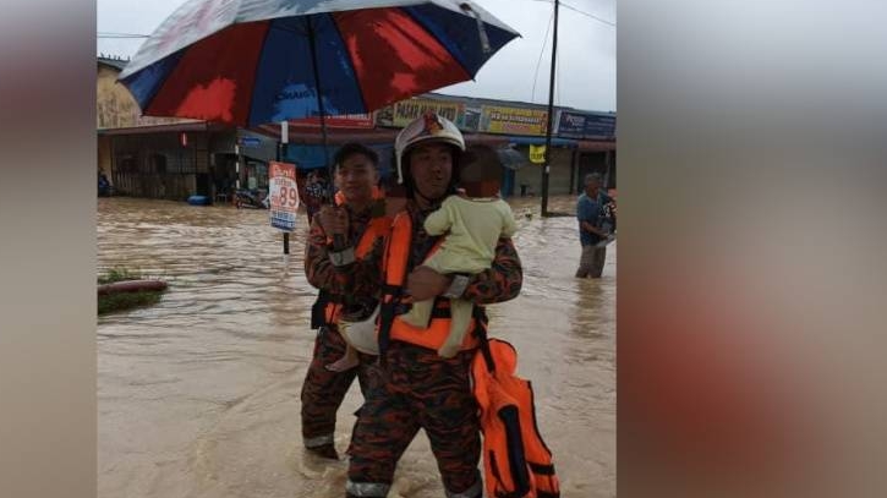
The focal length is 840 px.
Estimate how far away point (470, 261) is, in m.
2.557
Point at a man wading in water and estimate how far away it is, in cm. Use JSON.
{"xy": [415, 349], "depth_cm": 269.8}
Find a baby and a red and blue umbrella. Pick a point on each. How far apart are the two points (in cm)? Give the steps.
Baby: pixel (465, 237), depth ≈ 256.4 cm
Red and blue umbrella: pixel (311, 44), depth ≈ 302.4 cm
Gap in the image plane ≈ 87.5 cm
Depth gap = 302.4 - 256.4 = 46.0 cm
Straight-line distance = √(gap in the image plane² + depth gap²) = √(87.5² + 46.0²) = 98.9 cm
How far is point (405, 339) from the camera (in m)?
2.694
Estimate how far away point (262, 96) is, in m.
3.405
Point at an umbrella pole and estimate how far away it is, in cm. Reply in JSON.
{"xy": [324, 129], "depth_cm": 308.6}
